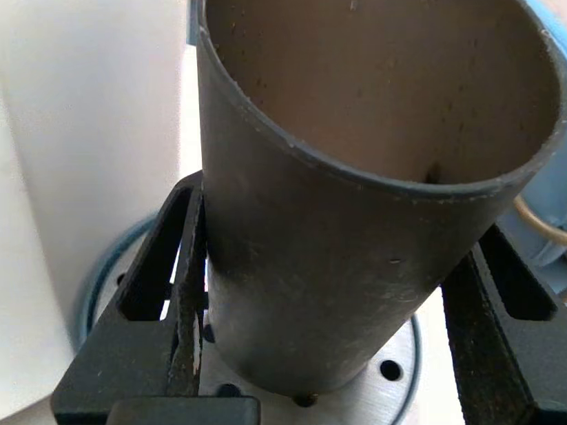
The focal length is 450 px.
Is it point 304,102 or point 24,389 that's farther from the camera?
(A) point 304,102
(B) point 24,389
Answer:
(B)
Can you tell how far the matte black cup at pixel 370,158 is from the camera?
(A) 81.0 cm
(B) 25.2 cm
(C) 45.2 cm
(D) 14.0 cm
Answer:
(D)
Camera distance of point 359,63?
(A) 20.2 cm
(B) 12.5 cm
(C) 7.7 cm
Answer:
(B)
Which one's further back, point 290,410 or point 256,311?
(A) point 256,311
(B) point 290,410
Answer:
(B)
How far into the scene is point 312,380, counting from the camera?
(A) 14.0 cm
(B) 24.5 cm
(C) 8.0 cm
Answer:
(A)
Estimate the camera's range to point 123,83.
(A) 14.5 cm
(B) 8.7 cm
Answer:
(A)
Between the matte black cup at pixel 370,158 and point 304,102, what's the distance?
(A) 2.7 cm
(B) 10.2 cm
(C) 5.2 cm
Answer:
(A)
